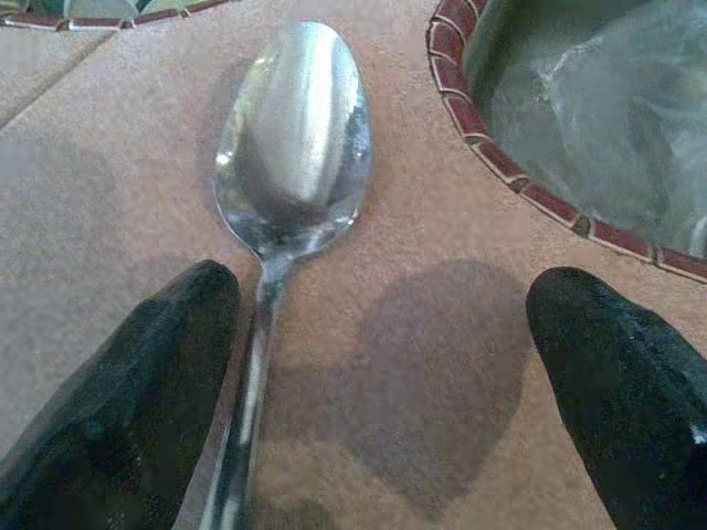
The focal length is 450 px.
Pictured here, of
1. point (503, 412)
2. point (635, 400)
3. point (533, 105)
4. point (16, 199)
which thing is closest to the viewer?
point (635, 400)

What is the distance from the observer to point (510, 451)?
93mm

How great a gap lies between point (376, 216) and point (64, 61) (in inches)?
4.62

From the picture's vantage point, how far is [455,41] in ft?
0.531

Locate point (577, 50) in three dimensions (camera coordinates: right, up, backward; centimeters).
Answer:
(13.5, 12.6, -26.9)

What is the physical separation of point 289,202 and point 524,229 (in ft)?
0.204

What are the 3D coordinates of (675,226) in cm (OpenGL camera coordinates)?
(21.0, 2.1, -29.0)

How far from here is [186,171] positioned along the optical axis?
125 mm

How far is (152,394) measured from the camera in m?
0.062

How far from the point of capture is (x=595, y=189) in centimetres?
30.6

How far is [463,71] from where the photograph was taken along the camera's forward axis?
16.7 cm

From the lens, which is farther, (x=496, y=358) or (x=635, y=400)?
(x=496, y=358)

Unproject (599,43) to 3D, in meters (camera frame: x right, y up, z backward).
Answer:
(0.150, 0.131, -0.271)

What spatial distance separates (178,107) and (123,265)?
2.17 inches

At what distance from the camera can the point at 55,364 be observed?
98 mm

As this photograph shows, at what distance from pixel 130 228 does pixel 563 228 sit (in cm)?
11.5

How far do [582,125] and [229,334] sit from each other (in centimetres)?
27.7

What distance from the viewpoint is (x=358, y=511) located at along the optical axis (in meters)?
0.087

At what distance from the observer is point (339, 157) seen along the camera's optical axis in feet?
0.361

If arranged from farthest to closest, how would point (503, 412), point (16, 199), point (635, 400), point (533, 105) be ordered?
point (533, 105) > point (16, 199) > point (503, 412) > point (635, 400)

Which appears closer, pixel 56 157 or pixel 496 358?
pixel 496 358

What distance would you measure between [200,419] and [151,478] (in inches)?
0.60

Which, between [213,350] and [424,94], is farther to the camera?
[424,94]
